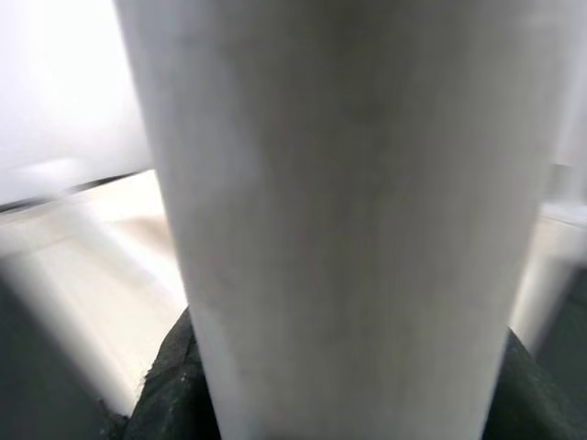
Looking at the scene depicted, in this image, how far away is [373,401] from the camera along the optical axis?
0.206 feet

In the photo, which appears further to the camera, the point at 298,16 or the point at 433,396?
the point at 433,396

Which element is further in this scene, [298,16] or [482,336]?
[482,336]

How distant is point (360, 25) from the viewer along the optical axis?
43 mm

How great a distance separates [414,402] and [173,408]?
0.041m

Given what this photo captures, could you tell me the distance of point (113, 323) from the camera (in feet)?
1.088

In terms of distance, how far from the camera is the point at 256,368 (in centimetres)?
6.2

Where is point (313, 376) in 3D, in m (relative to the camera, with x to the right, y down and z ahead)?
(0.003, 0.026, 0.061)

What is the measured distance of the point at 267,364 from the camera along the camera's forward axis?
0.062m

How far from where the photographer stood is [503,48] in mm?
73

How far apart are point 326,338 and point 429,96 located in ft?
0.125

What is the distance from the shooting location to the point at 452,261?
0.056 m

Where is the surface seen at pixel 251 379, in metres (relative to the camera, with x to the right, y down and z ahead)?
(-0.008, 0.028, 0.064)

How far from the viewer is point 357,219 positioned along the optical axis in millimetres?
51

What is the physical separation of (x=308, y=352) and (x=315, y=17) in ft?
0.156

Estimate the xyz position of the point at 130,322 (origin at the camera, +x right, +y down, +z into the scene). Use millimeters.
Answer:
(-148, 92, 331)

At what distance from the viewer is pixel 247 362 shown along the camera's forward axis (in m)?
0.063

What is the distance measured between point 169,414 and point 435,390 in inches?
1.77

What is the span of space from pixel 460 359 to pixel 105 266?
434 millimetres

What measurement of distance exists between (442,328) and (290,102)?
0.139 ft
